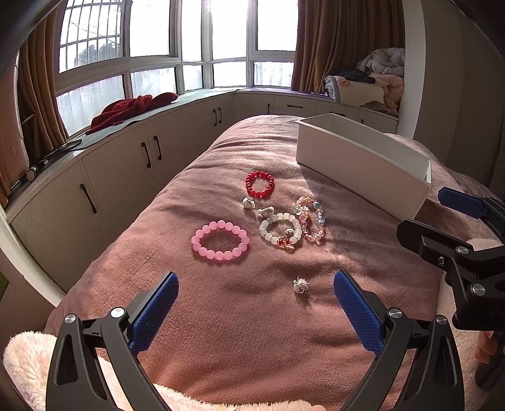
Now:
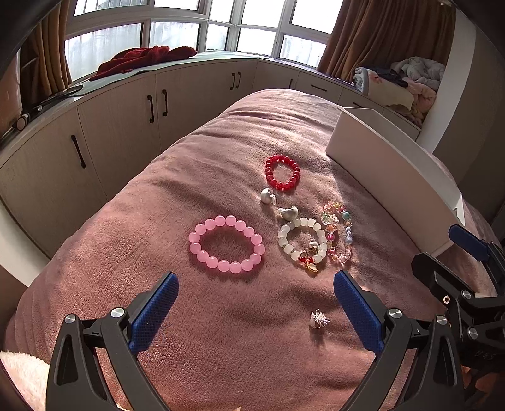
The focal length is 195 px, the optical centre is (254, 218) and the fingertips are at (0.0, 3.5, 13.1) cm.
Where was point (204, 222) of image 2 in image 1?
[202, 228]
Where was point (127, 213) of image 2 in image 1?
[142, 233]
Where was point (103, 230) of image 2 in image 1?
[125, 247]
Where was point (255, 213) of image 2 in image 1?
[240, 217]
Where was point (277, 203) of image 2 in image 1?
[257, 207]
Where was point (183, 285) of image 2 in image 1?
[189, 273]
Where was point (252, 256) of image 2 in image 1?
[240, 244]
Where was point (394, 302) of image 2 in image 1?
[374, 265]
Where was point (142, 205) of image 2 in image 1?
[153, 226]
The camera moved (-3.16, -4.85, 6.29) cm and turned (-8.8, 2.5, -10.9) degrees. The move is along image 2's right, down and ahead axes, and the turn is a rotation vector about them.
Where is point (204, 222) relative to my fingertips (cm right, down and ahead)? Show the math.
Same point in image 1: (202, 228)
Lens distortion: small
Without the rotation = (202, 228) rotated by (8.8, -2.5, 10.9) degrees = (194, 187)
Shift in y = 187 - 222 = -35 px
Pixels from centre = 187 - 218 = -31 px
Depth = (focal length * move down - pixels from centre * move ahead) / shift = (195 * (-4.85) - (-31) * 6.29) / (-35) = (-945.75 - (-194.99)) / (-35) = -750.76 / (-35) = 21.5 cm
Right of the camera ≈ -5.7 cm
Down from the camera ≈ 0.4 cm
Offset = (right, down, depth) - fingertips = (-5.7, 0.4, 21.5) - (0.0, 3.5, 13.1) = (-5.7, -3.1, 8.4) cm
Between the fingers? no
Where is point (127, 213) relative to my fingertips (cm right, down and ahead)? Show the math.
Same point in image 1: (142, 233)
Lens distortion: large, but it has little effect on this depth
Without the rotation = (142, 233) rotated by (8.8, -2.5, 10.9) degrees = (131, 180)
Shift in y = 180 - 213 = -33 px
Pixels from centre = 180 - 218 = -38 px
Depth = (focal length * move down - pixels from centre * move ahead) / shift = (195 * (-4.85) - (-38) * 6.29) / (-33) = (-945.75 - (-239.02)) / (-33) = -706.73 / (-33) = 21.4 cm
Right of the camera ≈ -16.7 cm
Down from the camera ≈ -0.6 cm
Offset = (right, down, depth) - fingertips = (-16.7, -0.6, 21.4) - (0.0, 3.5, 13.1) = (-16.7, -4.1, 8.3) cm
Between the fingers? no
